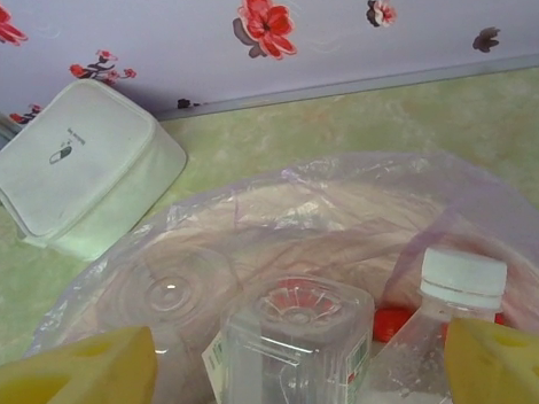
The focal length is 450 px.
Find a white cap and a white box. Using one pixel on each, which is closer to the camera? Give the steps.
White cap: at (469, 280), depth ≈ 18.6 cm
White box: at (87, 168), depth ≈ 61.4 cm
Depths: 18.6 < 61.4
Answer: white cap
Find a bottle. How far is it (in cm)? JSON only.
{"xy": [404, 398], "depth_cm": 17.9}
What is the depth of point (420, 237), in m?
0.210
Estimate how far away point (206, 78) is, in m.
0.717
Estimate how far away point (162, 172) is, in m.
0.642
